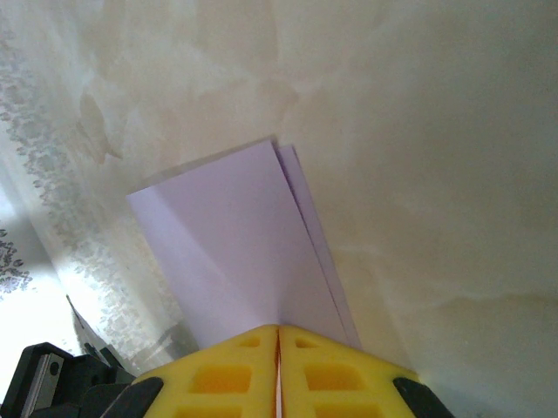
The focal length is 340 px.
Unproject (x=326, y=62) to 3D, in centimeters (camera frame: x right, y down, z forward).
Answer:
(0.7, -2.2, 5.0)

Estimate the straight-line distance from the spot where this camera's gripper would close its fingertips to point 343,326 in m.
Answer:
0.026

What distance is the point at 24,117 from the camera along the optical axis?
0.468 m

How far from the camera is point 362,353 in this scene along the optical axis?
0.073 metres

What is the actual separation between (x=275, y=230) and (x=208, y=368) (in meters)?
0.032

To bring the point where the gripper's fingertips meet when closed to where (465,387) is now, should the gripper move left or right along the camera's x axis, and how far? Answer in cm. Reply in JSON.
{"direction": "right", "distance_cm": 3.0}

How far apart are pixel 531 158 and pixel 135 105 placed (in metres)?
0.099

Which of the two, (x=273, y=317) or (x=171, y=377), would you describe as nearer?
(x=171, y=377)

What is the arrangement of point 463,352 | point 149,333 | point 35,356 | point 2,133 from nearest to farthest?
point 463,352, point 35,356, point 149,333, point 2,133

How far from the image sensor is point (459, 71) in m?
0.039

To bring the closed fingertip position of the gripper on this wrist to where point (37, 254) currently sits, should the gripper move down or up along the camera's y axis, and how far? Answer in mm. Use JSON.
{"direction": "down", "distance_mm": 40}

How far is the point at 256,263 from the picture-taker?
87 millimetres

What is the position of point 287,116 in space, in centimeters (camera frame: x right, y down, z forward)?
(0.1, -1.7, 6.0)

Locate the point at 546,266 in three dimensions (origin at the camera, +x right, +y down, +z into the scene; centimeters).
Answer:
(3.2, 0.6, 4.0)

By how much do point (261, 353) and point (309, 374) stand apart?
0.037ft

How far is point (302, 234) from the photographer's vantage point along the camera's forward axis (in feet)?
0.230

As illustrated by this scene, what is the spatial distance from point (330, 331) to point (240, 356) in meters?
0.021

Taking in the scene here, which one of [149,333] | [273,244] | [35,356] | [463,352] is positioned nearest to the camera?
[463,352]

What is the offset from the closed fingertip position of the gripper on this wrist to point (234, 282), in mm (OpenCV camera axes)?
(-14, -15, 7)

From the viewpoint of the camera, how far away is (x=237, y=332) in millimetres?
114

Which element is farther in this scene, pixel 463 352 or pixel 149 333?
pixel 149 333

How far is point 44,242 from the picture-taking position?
53.2 centimetres

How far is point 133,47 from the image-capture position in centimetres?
8.9

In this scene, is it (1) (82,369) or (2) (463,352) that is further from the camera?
(1) (82,369)

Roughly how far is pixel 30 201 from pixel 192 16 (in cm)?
56.1

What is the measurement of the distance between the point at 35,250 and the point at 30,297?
86 millimetres

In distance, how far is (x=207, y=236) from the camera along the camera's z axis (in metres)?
0.101
